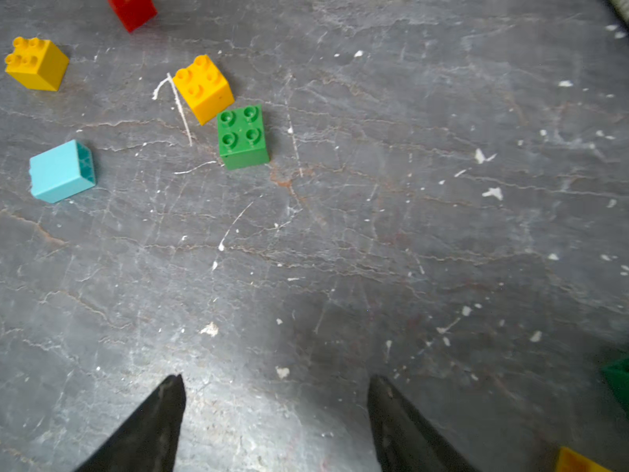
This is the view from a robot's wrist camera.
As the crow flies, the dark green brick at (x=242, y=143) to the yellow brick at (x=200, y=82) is 58 millimetres.
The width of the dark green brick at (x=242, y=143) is 31 millimetres.
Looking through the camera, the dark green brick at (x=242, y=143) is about 175 millimetres away.
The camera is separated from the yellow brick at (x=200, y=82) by 190 millimetres.
